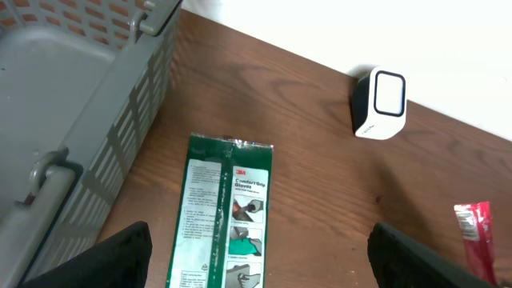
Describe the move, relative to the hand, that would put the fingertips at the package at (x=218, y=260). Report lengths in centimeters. 5.8 left, then 24.5 down, then 19.3 forward
